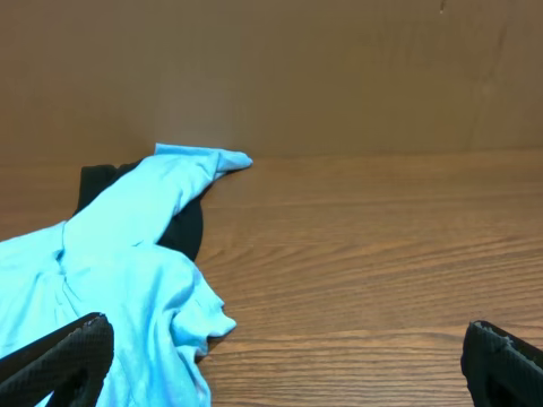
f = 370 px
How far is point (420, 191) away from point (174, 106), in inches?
15.2 inches.

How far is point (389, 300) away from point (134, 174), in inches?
14.7 inches.

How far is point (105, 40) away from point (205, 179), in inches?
9.3 inches.

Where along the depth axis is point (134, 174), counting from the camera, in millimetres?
517 millimetres.

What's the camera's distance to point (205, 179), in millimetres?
516 millimetres.

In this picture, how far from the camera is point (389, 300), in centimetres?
32.8 centimetres.

